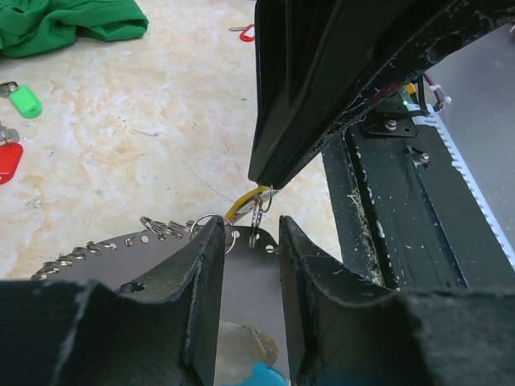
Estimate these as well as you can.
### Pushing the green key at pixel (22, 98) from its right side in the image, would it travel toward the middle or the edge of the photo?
the edge

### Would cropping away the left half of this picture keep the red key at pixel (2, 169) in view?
no

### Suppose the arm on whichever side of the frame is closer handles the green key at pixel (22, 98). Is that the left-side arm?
yes

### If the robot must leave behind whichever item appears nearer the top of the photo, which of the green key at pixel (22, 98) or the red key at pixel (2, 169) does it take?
the red key

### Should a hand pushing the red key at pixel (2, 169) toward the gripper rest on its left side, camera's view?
yes

